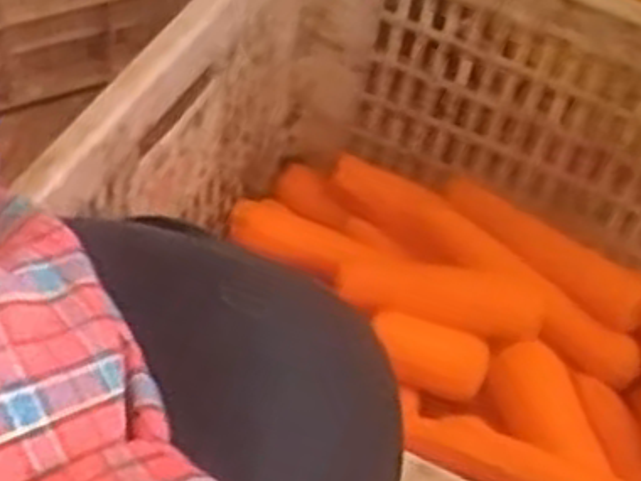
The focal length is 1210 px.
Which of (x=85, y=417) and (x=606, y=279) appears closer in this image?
(x=85, y=417)

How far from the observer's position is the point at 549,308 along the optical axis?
0.734m

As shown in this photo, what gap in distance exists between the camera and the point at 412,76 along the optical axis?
0.744 meters

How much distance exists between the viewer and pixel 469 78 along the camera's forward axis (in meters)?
0.726

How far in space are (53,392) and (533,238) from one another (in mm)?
571

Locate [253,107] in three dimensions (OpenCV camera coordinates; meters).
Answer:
(-0.040, -0.081, 0.731)

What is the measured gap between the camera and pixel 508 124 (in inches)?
29.22

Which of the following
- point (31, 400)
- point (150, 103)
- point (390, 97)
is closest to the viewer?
point (31, 400)

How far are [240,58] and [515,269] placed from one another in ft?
0.696

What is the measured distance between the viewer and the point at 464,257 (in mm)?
743

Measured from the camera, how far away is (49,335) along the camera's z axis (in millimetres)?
218

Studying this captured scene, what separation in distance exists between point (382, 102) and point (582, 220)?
15.2 cm

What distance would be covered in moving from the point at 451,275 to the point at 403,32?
150 mm

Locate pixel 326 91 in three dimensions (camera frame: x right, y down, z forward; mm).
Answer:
(4, -96, 783)

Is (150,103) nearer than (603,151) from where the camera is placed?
Yes

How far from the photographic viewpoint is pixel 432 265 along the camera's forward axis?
29.17 inches

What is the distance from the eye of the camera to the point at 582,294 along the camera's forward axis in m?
0.741

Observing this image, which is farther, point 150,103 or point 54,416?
point 150,103

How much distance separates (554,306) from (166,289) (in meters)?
0.485

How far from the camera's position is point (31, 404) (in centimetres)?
20.3

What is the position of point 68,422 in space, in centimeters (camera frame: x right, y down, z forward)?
(-4.3, 3.1, 20.7)

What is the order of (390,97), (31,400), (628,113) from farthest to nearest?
(390,97) → (628,113) → (31,400)

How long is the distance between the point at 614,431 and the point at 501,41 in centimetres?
24.0
